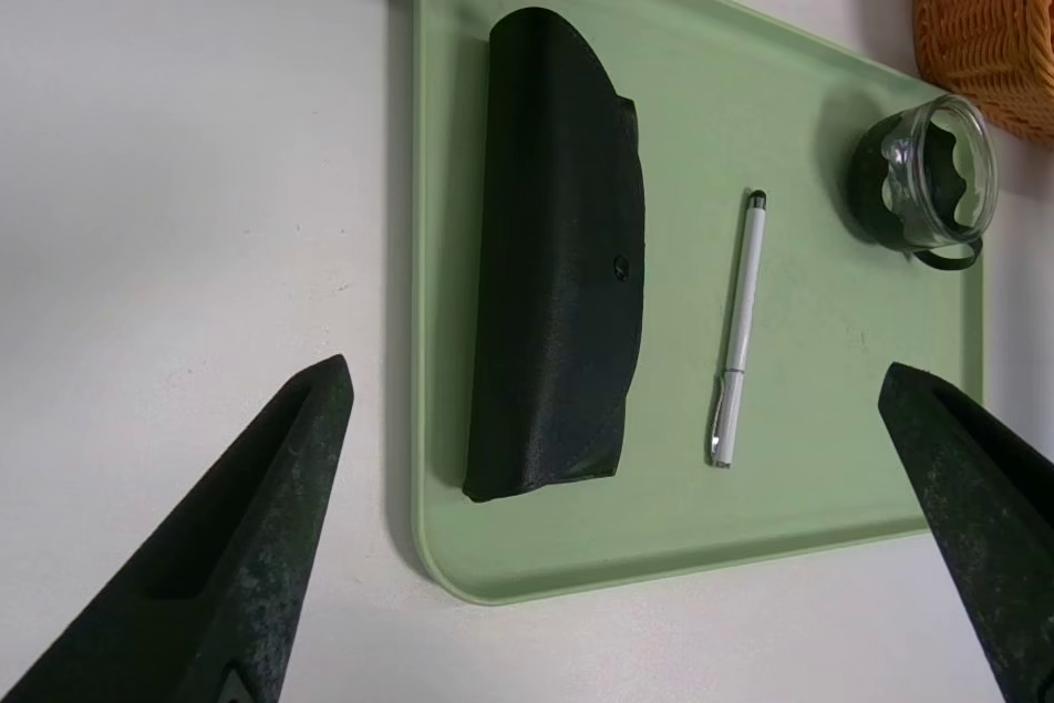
To reach the cup seen at (920, 178), the tray seen at (758, 101) would have to move horizontally in the image, toward the right.
With the white pen seen at (739, 336) as the reference, the cup seen at (920, 178) lies to the right in the picture.
The answer for where the cup seen at (920, 178) is vertically in the image relative to the orange basket seen at (989, 45) is down.
Since the orange basket seen at (989, 45) won't move, the white pen seen at (739, 336) must go to the right in the image to meet it.
Toward the orange basket seen at (989, 45), the white pen seen at (739, 336) must move in the image in this vertical direction: up.
The white pen seen at (739, 336) is the target; the vertical direction the tray seen at (758, 101) needs to travel in the image is down.
